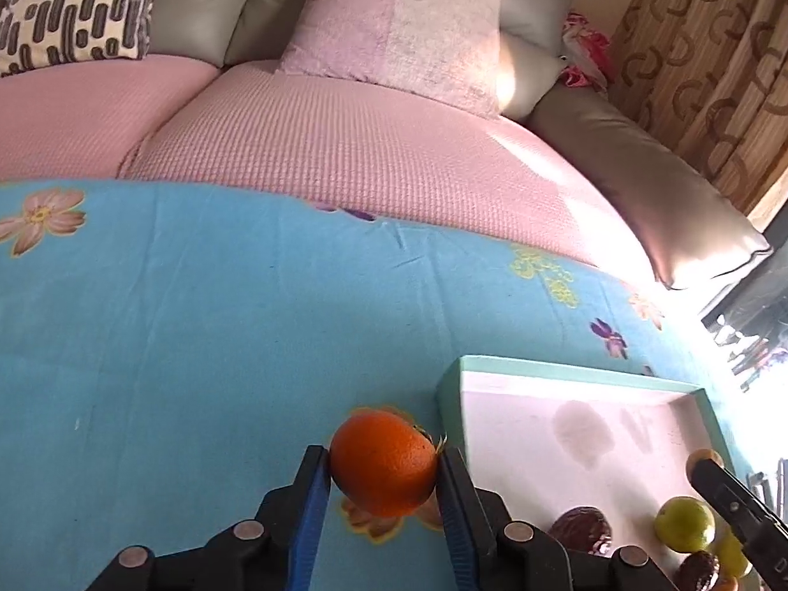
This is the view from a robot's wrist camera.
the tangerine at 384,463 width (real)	3.4 centimeters
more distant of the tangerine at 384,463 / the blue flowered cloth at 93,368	The blue flowered cloth
